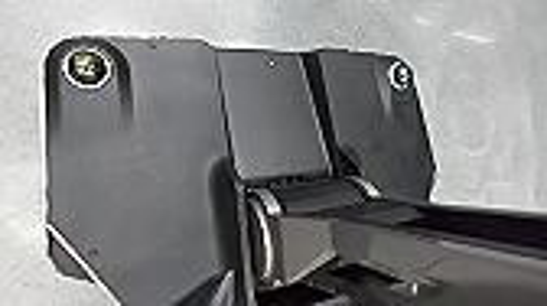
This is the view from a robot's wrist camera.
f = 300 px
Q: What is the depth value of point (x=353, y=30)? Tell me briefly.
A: 94.5 cm or so.
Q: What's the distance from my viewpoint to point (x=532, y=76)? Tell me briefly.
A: Around 133.4 cm.
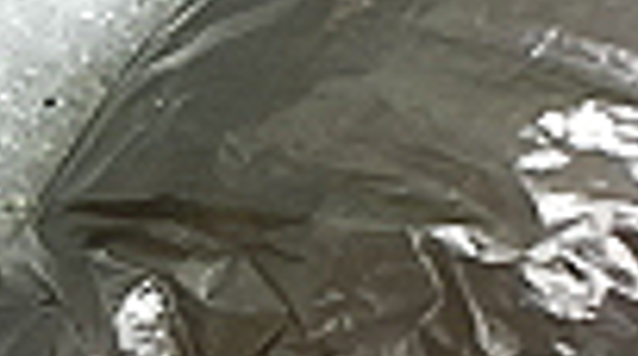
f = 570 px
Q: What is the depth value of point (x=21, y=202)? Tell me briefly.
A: 21.2 cm or so.
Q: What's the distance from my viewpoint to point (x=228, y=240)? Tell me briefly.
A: Around 11.9 cm.
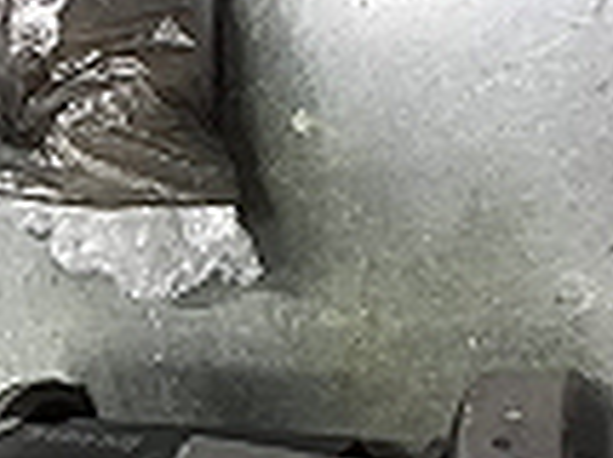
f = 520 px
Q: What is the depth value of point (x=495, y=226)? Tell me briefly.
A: 35.7 cm or so.
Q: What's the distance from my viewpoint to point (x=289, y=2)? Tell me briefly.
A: Around 42.3 cm.
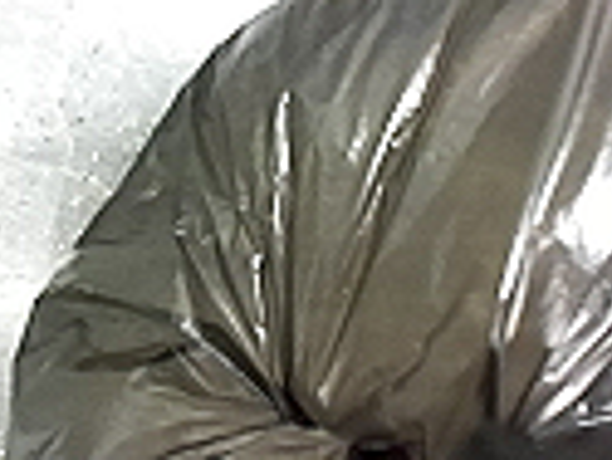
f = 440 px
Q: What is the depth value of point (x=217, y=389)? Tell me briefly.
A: 13.1 cm or so.
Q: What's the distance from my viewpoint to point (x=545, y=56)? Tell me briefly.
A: Around 12.1 cm.
